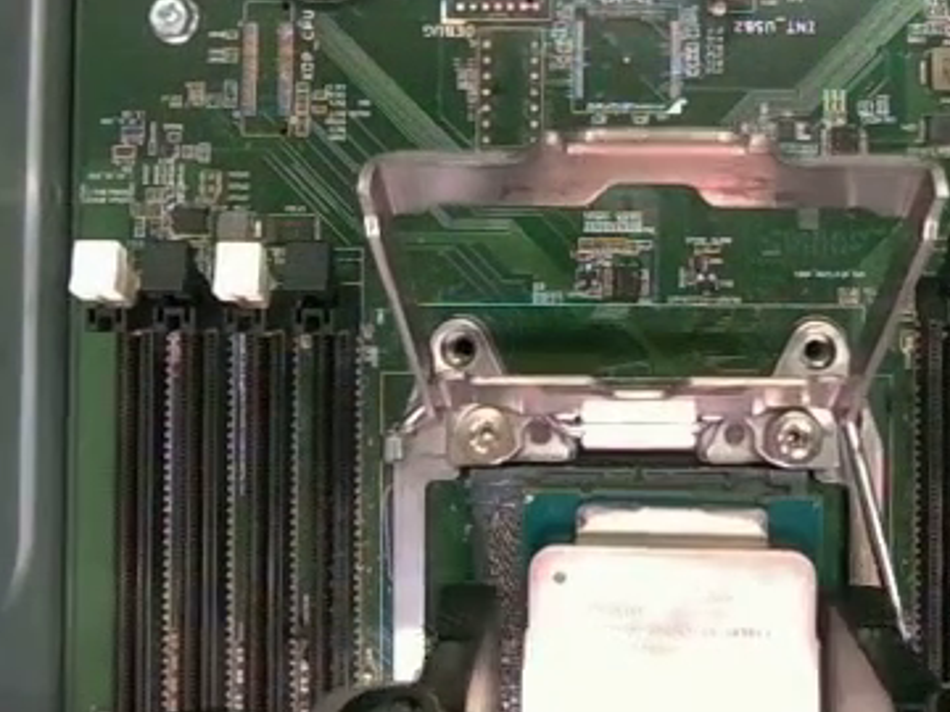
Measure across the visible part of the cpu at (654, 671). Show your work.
Actual size ≈ 4.4 cm
Opposite edges: (521, 671), (819, 671)
Size in the image = 819 - 521 = 298 px
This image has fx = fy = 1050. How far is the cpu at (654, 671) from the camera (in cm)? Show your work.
Distance from the camera = focal length × actual size / size in the image = 1050 × 4.4 / 298 = 15.5 cm
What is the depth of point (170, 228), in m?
0.165
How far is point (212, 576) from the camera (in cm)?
16.1
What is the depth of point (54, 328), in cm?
16.1
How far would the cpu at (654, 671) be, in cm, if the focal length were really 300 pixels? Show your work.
Distance from the camera = focal length × actual size / size in the image = 300 × 4.4 / 298 = 4.4 cm
